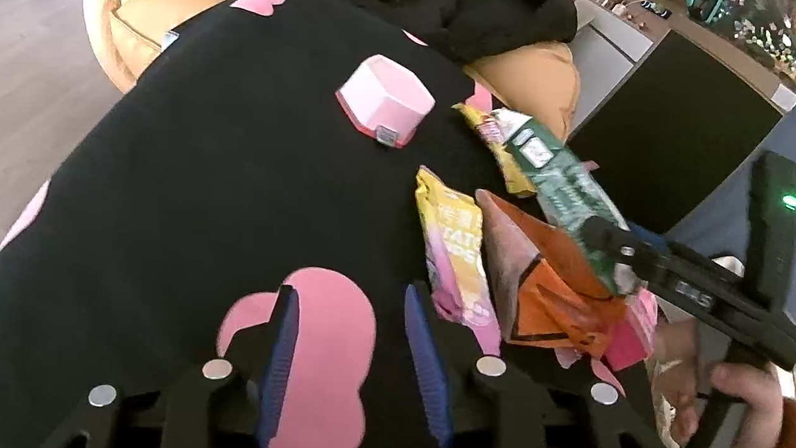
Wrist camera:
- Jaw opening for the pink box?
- Approximately 5.9 cm.
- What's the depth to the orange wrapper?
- The orange wrapper sits about 21.2 cm away.
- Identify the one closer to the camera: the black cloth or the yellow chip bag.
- Pretty sure it's the black cloth.
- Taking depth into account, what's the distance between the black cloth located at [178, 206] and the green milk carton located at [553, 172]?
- They're about 23.5 cm apart.
